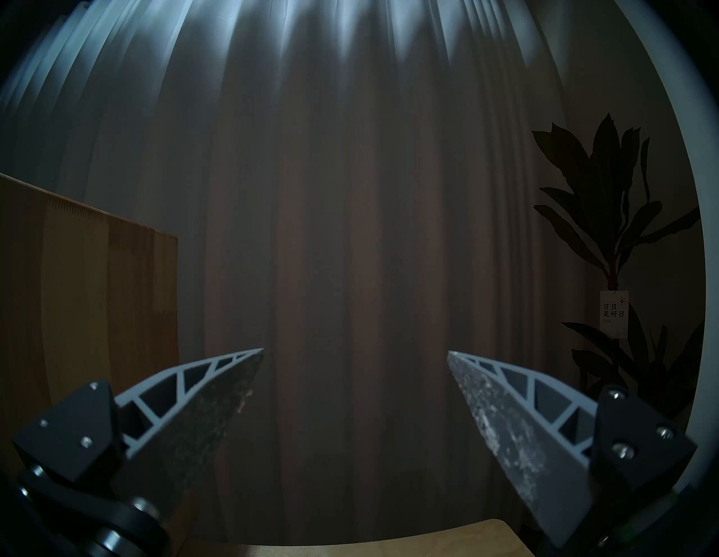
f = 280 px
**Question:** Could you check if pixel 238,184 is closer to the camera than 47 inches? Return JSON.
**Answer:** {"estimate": true}

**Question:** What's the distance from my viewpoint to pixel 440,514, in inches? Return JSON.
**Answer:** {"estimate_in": 32.0}

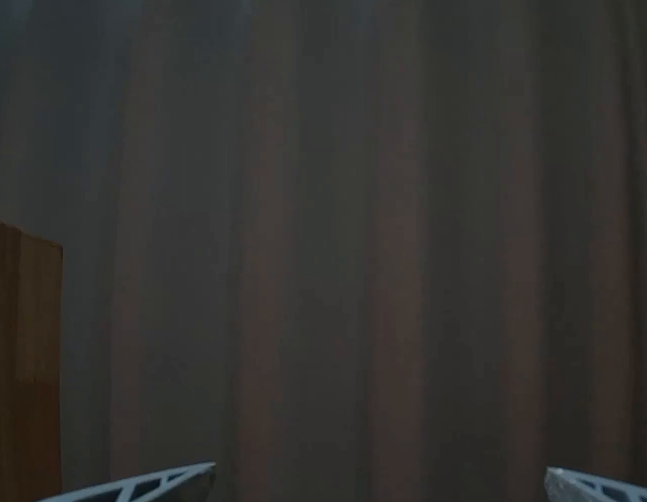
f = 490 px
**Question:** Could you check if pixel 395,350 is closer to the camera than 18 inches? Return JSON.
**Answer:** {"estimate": false}

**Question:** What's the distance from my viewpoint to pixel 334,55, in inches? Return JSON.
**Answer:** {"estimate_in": 37.2}

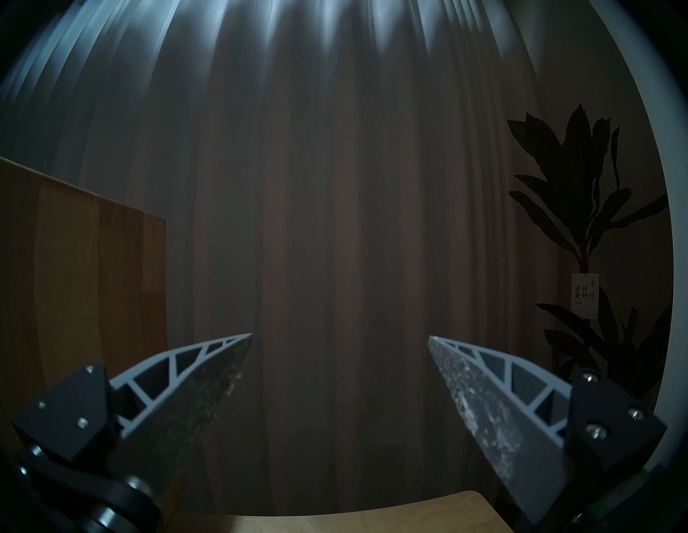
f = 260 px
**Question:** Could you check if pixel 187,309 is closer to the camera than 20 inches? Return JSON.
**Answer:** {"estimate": false}

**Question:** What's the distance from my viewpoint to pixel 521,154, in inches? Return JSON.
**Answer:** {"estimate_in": 36.8}

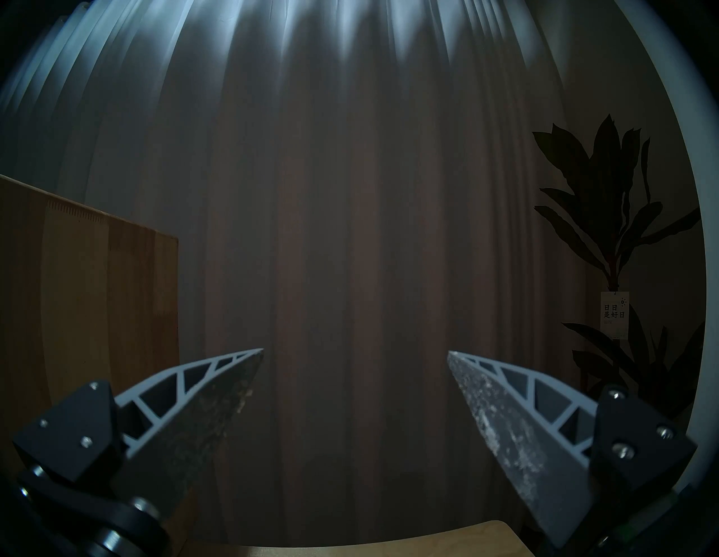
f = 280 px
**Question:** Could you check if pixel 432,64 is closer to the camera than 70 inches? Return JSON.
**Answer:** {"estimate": true}

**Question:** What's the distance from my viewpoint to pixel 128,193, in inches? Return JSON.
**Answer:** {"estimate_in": 32.1}

